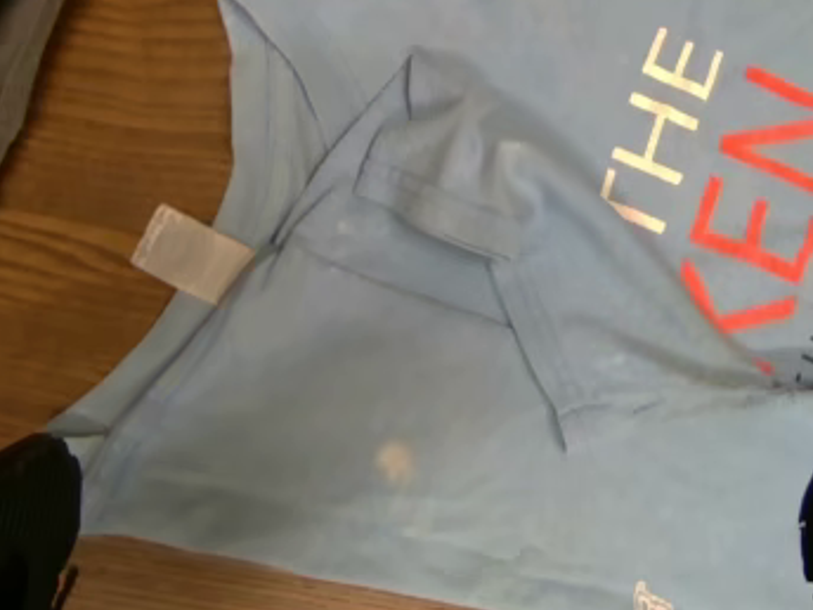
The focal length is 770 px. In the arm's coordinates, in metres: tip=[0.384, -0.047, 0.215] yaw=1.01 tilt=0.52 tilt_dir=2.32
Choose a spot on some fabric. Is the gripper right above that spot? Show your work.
Fabric: pixel (698, 157)
Going straight down, the gripper lands at: (364, 315)
Error right in the picture: about 0.144 m
Error up in the picture: about 0.068 m
Picture right, in the arm's axes = (cos(yaw), sin(yaw)) = (cos(1.01), sin(1.01)) = (0.532, 0.847)
Picture up, in the arm's axes = (-sin(yaw), cos(yaw)) = (-0.847, 0.532)
Move = error right * picture right + error up * picture up = 0.144 * (0.532, 0.847) + 0.068 * (-0.847, 0.532) = (0.019, 0.158) m
Target = tip + move = (0.384, -0.047) + (0.019, 0.158) = (0.403, 0.111) m
Distance to move = sqrt(0.019^2 + 0.158^2) = 0.159 m
Lined up (within 0.02 m)? 0.159 >= 0.02, so no
